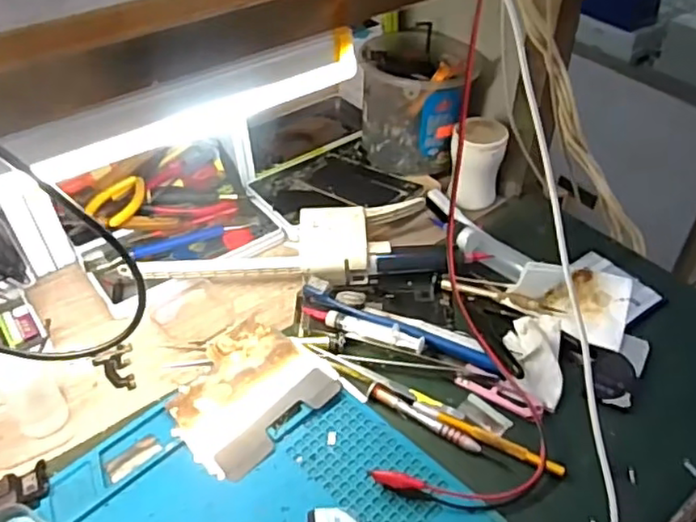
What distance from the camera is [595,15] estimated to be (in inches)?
46.30

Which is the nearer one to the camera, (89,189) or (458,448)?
(458,448)

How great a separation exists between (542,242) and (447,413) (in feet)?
0.82

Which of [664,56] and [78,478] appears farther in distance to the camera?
[664,56]

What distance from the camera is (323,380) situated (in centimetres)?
49.1

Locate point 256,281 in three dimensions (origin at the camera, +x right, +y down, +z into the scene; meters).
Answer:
(-0.085, 0.019, 0.590)

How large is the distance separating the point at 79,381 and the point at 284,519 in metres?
0.21

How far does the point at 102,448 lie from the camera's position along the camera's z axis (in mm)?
463

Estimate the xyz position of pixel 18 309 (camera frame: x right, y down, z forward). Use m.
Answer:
(-0.286, 0.042, 0.559)

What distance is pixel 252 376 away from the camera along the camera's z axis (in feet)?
1.62

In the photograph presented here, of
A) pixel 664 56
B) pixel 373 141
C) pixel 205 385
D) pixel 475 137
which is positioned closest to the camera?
pixel 205 385

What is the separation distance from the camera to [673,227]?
1206 mm

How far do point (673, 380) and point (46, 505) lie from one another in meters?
0.47

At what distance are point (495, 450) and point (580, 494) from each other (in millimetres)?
62

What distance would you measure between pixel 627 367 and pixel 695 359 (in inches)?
2.17

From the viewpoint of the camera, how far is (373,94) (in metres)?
0.65

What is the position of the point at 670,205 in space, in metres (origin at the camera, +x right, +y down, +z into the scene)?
(0.615, -0.106, 1.192)

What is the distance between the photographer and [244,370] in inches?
19.65

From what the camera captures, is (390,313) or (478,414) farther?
(390,313)

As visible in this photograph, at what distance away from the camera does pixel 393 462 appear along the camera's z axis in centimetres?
45.1

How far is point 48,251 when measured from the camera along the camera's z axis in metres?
0.60

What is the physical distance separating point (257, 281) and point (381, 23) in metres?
0.32

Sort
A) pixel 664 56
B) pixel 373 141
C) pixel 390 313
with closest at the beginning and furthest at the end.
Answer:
pixel 390 313, pixel 373 141, pixel 664 56
